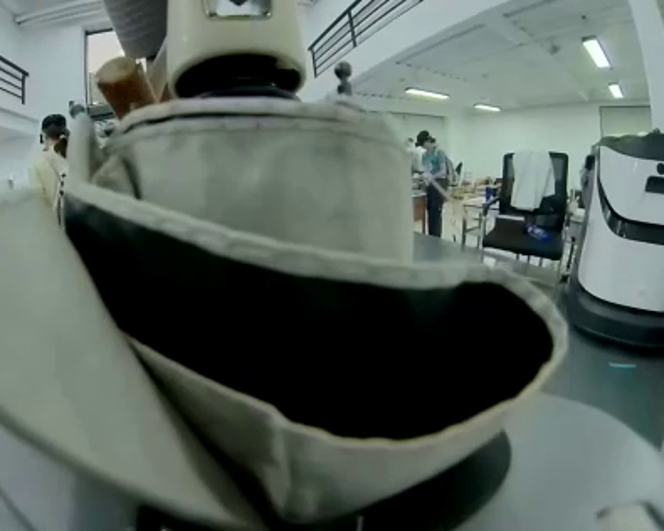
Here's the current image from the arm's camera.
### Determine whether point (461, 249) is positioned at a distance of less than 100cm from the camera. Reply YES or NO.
NO

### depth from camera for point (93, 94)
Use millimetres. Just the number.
2818

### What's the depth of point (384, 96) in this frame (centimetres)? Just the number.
500.7

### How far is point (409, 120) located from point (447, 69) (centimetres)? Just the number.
222.8

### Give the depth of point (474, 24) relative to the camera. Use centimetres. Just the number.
185.4

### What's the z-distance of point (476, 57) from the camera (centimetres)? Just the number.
286.1

